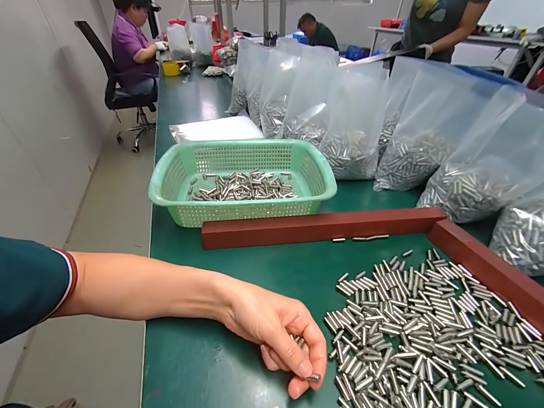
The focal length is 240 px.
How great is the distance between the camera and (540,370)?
26.1cm

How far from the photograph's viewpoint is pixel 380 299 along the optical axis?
1.055ft

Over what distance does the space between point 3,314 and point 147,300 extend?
11.2 centimetres

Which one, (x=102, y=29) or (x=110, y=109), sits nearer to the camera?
(x=102, y=29)

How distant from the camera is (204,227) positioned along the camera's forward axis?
37.0cm

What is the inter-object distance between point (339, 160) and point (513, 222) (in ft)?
0.93

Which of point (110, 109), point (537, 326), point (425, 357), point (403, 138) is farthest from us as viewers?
point (110, 109)

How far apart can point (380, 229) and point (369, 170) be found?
0.18 meters

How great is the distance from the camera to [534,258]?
334 mm

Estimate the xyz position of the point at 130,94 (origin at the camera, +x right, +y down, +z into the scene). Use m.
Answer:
(-1.192, -0.928, 2.037)

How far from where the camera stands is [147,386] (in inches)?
9.47

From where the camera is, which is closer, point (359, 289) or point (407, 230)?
point (359, 289)

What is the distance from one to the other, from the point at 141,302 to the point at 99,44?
2.23 meters

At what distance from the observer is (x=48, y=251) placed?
26.2cm

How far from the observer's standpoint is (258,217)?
1.287 feet

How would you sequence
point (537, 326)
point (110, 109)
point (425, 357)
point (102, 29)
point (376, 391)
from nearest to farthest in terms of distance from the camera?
point (376, 391)
point (425, 357)
point (537, 326)
point (102, 29)
point (110, 109)

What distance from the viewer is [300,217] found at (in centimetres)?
39.7

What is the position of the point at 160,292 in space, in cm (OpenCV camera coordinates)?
(-12.4, 9.8, 27.0)

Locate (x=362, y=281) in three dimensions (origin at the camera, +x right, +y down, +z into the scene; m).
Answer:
(0.127, 0.108, 0.343)

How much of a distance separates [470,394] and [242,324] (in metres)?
0.23

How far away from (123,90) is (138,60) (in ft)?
0.94

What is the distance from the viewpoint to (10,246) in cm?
22.8

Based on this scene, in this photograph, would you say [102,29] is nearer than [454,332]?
No
